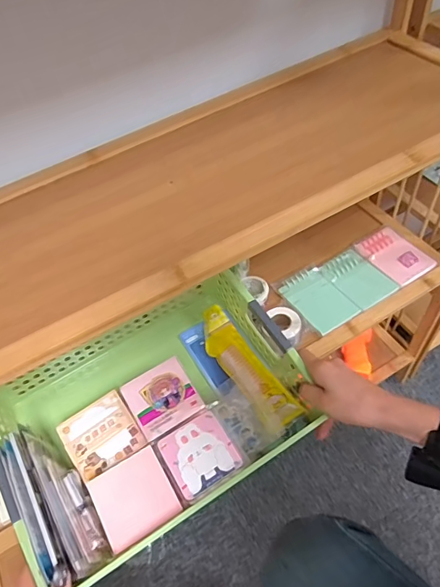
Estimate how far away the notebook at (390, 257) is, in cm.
69.8
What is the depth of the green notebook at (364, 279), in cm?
68.1
